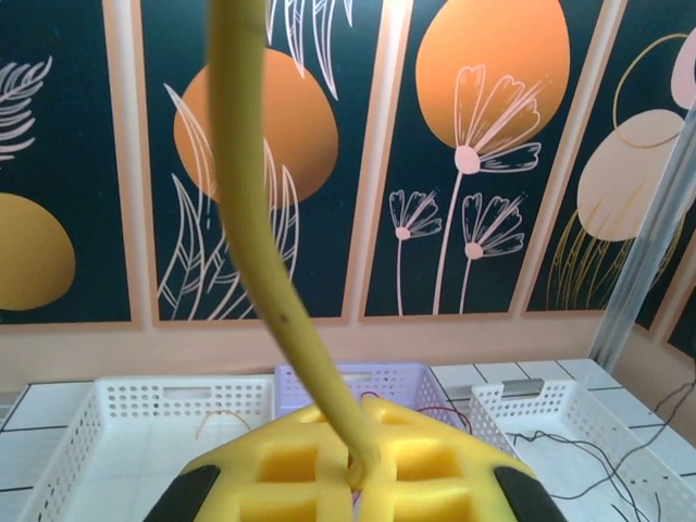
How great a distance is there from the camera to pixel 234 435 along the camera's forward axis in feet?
2.095

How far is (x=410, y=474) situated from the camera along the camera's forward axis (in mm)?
73

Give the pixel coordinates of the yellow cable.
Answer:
(245, 218)

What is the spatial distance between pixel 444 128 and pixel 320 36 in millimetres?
234

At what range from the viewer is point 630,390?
0.910 metres

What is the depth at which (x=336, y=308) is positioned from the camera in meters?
0.768

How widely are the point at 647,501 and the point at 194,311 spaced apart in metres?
0.729

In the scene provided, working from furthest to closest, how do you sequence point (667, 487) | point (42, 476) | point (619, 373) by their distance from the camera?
point (619, 373) → point (667, 487) → point (42, 476)

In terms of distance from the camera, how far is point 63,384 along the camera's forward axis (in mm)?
694

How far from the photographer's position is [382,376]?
719mm

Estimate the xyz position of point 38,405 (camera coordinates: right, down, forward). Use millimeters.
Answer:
(-469, 216, 649)

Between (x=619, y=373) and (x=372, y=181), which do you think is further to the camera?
(x=619, y=373)

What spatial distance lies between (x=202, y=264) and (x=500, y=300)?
1.858 ft

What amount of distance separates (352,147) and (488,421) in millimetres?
459

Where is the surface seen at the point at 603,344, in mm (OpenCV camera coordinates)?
(579, 182, 961)

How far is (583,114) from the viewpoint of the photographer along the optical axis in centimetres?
72.5

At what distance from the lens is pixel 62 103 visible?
0.542 m

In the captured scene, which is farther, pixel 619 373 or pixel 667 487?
pixel 619 373
